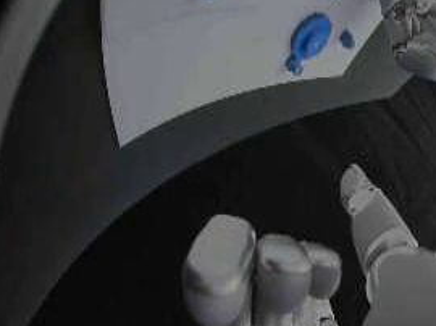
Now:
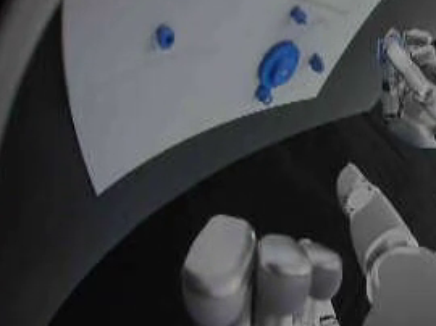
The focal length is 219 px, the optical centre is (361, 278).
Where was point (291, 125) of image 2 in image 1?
[316, 101]
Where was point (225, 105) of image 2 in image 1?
[256, 71]
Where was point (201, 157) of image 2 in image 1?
[227, 122]
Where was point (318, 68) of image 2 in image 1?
[348, 45]
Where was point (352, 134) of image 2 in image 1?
[371, 121]
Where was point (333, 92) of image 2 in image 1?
[359, 73]
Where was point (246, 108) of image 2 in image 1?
[275, 78]
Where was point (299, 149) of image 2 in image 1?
[318, 131]
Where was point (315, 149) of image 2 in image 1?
[334, 132]
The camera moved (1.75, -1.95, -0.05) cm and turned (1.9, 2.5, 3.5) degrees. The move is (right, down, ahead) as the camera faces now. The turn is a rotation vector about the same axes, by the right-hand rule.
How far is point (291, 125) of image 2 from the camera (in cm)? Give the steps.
In image 1: (316, 101)
Lens distortion: too large to triangulate
Depth by eye: about 40.5 cm
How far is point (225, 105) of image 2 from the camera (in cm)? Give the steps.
In image 1: (256, 71)
Lens distortion: too large to triangulate
Depth by eye: about 20.9 cm
